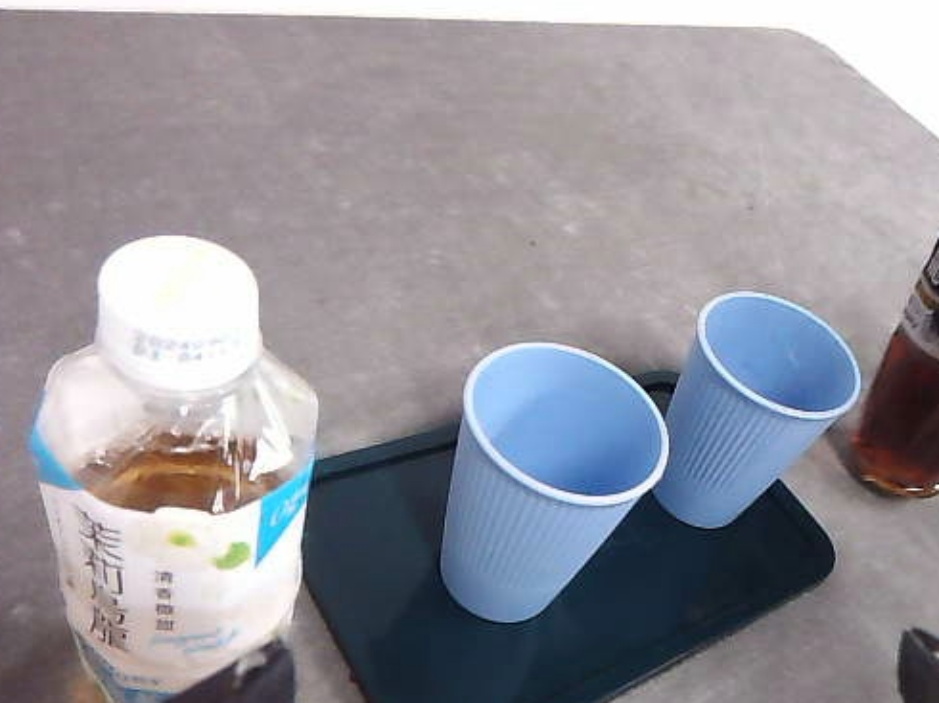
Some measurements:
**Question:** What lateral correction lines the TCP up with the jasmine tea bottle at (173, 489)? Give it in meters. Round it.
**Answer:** left by 0.10

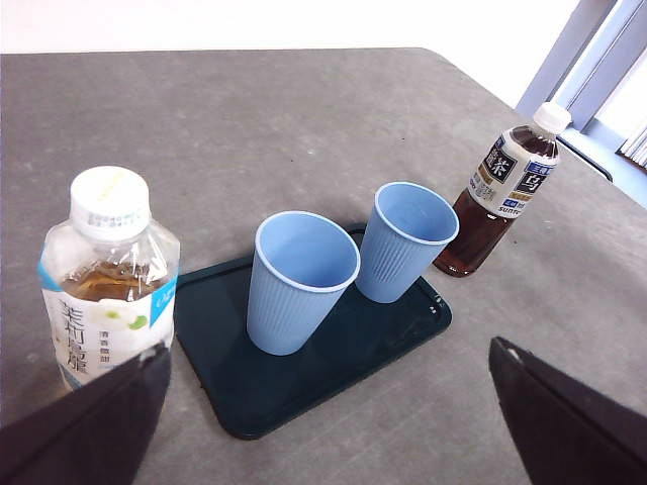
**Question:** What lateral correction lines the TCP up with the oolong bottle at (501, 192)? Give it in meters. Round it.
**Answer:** right by 0.17

